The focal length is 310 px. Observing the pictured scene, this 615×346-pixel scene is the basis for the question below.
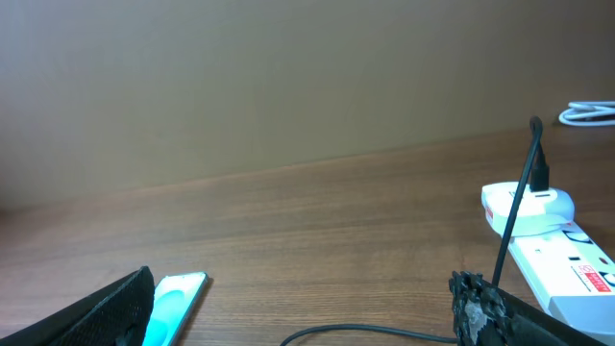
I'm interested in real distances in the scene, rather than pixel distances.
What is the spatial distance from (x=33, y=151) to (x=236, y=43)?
0.601 m

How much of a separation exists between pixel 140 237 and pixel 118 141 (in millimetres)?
287

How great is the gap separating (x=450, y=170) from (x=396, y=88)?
0.178m

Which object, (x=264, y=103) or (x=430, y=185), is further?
(x=264, y=103)

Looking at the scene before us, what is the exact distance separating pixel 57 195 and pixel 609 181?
1.114 meters

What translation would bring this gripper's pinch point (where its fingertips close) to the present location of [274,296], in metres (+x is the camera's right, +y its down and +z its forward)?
(-0.033, 0.103, 0.250)

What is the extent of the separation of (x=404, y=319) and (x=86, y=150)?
0.775 m

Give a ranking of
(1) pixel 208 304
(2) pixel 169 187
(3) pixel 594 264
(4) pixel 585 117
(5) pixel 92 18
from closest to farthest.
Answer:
(3) pixel 594 264
(1) pixel 208 304
(4) pixel 585 117
(5) pixel 92 18
(2) pixel 169 187

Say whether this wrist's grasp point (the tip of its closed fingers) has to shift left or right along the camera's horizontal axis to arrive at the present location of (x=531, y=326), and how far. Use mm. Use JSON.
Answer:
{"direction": "right", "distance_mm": 47}

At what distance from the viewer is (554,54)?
19.85 inches

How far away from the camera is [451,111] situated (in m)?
0.568

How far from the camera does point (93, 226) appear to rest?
0.627 metres

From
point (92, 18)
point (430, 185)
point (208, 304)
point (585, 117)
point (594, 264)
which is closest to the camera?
point (594, 264)

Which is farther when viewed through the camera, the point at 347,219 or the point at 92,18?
the point at 92,18

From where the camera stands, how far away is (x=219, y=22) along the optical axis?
0.557m

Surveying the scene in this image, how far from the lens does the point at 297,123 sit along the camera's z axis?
2.044 feet

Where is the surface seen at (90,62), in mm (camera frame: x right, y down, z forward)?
(-434, -222, 628)

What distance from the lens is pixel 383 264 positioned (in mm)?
348

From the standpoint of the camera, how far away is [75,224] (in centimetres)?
65.5

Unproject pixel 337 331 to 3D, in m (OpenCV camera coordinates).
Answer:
(0.031, 0.147, 0.288)

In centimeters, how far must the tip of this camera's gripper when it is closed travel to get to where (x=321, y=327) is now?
23.0

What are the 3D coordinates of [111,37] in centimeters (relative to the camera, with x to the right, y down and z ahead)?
(-37.3, -26.0, 59.8)

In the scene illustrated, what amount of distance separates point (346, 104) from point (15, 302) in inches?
24.02

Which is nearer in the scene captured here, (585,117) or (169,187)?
(585,117)

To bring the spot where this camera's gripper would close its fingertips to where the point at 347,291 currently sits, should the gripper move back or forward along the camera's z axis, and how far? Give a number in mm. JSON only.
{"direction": "forward", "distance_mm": 232}

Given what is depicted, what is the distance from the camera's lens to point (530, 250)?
287 mm

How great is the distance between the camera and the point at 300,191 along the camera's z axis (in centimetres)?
54.7
